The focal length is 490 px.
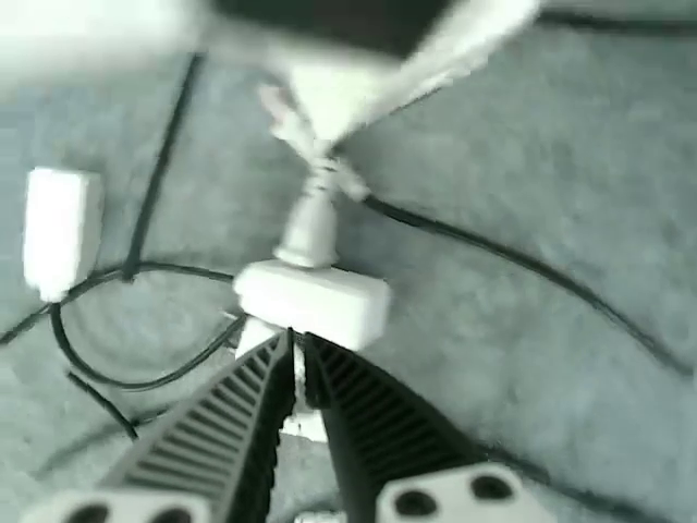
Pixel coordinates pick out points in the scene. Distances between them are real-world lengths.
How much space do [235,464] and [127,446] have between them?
0.15 meters

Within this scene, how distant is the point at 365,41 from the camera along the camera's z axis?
172 millimetres

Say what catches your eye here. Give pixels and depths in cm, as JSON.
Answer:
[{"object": "white block", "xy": [312, 300], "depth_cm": 16.1}]

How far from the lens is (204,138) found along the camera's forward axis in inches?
7.30

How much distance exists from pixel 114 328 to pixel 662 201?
0.681 feet

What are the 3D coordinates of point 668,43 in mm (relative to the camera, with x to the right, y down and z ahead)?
(105, -68, 157)

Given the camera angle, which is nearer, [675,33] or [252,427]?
[252,427]

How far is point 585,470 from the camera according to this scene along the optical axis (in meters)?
0.17

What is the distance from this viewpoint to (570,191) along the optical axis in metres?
0.17

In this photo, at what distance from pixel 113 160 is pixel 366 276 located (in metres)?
0.11

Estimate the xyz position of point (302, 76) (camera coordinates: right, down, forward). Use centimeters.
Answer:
(-1.2, -6.4, 17.7)

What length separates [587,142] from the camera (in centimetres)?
16.3

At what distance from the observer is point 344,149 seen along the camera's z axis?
0.580 feet

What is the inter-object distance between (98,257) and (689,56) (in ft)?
0.74

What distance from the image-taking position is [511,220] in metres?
0.17

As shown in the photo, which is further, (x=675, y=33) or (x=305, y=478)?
(x=305, y=478)

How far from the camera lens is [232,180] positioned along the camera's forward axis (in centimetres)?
18.5
